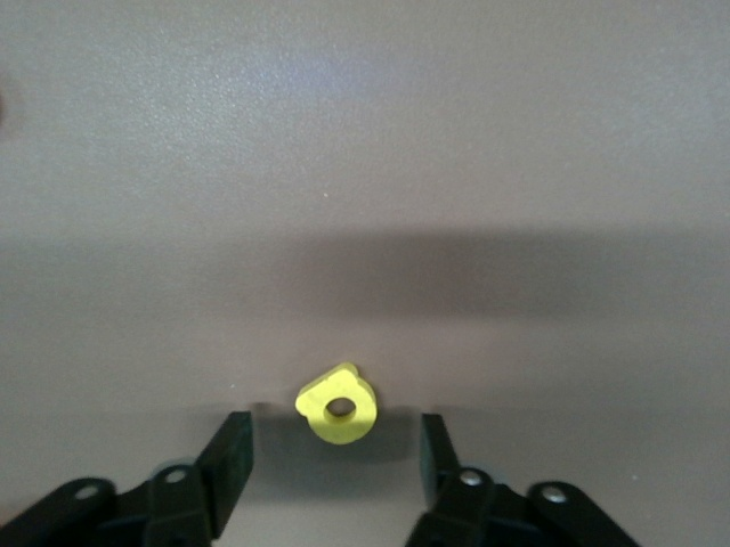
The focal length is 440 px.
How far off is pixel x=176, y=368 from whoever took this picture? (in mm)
158
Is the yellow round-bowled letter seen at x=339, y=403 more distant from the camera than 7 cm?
yes
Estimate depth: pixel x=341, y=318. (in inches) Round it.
6
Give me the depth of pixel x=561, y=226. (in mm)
146
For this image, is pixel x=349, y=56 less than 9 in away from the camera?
yes
